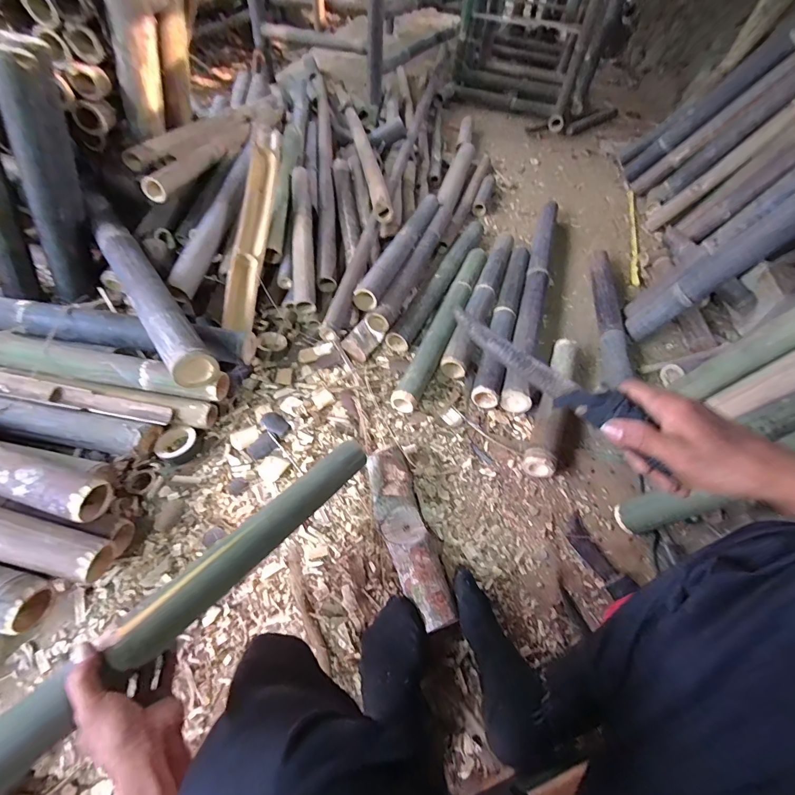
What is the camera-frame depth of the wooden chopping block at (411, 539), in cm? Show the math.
Opposite edges: (377, 451), (441, 630)
Real size across the view ~ 34.9 cm
Size in the image = sqrt((441 - 377)**2 + (630 - 451)**2) = 190 px
Focal length ~ 380 px
Distance from the camera = focal length * real size / size in the image = 380 * 34.9 / 190 = 69.8 cm
